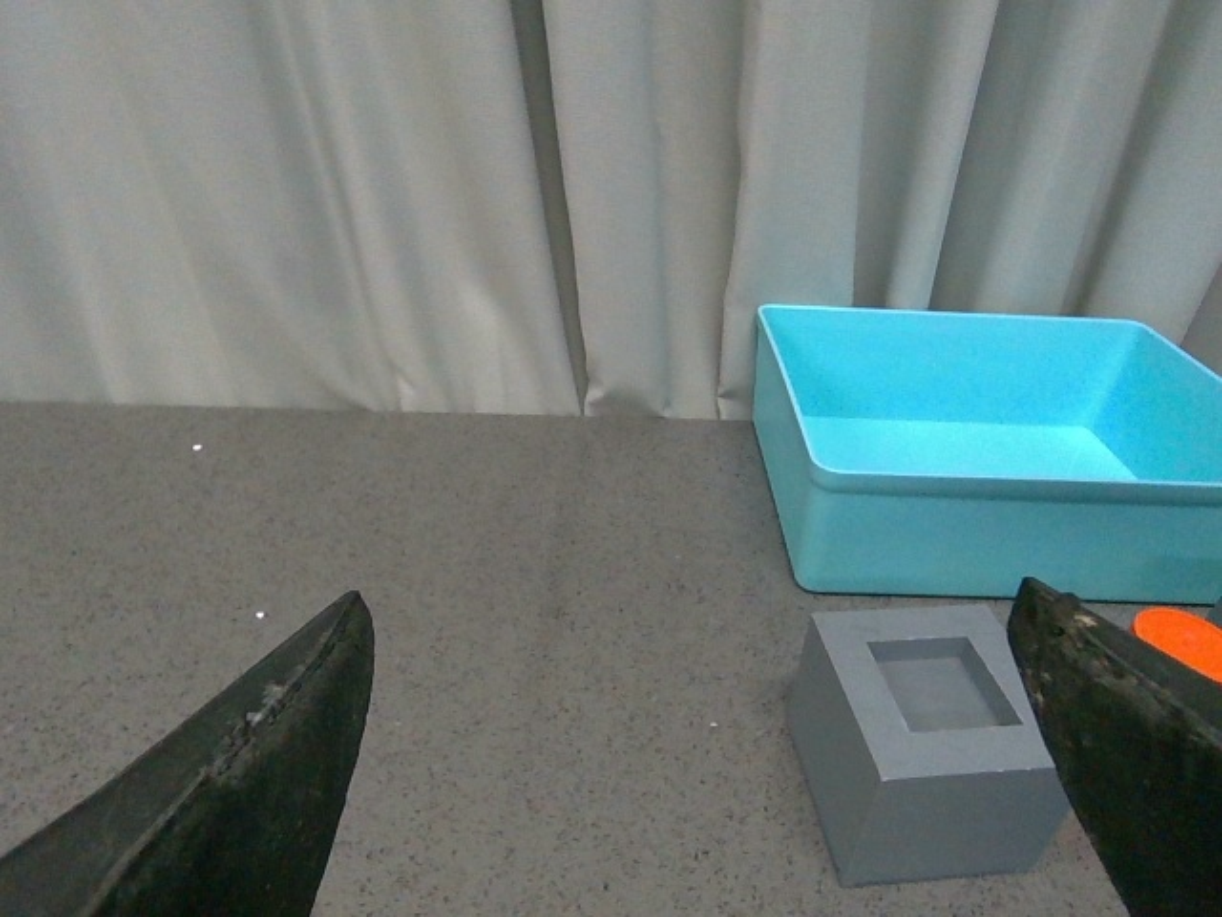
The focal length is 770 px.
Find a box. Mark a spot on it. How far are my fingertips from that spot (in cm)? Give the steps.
Where the fingertips would meet: pixel (686, 608), depth ≈ 10.2 cm
Box: pixel (930, 774), depth ≈ 29.1 cm
Ahead = object depth - fingertip depth = 29.1 - 10.2 = 18.9 cm
Right of the fingertips ≈ 11.3 cm
Down from the fingertips ≈ 9.9 cm
Total distance = √(ahead² + right² + down²) = √(18.9² + 11.3² + 9.9²) = 24.1 cm
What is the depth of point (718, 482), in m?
0.59
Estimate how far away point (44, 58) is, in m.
0.52
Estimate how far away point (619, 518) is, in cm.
55.2
